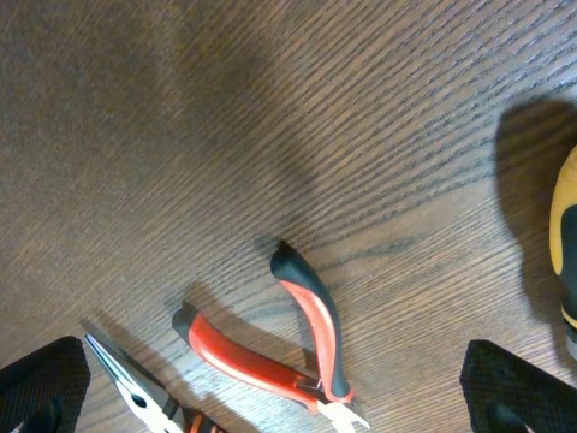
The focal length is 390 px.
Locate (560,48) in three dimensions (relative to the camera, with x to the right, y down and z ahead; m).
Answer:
(0.080, -0.049, 0.116)

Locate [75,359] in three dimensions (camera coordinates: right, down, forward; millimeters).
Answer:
(-50, 33, 88)

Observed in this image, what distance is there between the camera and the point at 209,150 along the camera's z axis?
0.484 feet

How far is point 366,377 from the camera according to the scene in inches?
7.39

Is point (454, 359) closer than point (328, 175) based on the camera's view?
No

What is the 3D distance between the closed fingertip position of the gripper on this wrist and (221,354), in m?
0.10

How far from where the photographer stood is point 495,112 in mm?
126

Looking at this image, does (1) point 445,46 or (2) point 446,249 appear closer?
(1) point 445,46

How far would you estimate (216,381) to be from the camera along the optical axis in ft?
0.68

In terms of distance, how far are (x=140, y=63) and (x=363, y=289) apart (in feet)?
0.40

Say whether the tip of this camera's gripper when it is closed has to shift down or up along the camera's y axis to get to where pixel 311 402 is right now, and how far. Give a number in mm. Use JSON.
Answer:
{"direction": "down", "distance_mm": 53}

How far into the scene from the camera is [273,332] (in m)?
0.18

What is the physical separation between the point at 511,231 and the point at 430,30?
7.6 centimetres

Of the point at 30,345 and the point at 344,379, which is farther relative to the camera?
the point at 30,345

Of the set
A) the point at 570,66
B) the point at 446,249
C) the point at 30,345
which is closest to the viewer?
the point at 570,66

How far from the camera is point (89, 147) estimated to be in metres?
0.15

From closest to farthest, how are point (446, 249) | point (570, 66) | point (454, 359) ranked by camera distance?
point (570, 66), point (446, 249), point (454, 359)

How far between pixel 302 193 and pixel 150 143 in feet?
0.20

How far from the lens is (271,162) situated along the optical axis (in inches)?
5.74

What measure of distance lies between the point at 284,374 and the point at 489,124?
5.49 inches

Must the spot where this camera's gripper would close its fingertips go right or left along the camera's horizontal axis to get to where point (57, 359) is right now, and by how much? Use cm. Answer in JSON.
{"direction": "left", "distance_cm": 4.6}

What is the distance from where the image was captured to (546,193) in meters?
0.14

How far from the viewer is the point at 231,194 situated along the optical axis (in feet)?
0.51

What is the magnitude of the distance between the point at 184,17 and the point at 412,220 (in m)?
0.11

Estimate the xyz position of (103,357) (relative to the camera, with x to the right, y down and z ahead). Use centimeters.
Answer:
(-9.6, 7.3, 19.8)

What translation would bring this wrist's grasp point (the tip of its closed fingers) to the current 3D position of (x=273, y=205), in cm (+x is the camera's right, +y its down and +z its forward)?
(-0.2, -3.9, 5.9)

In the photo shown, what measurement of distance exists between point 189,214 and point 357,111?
79mm
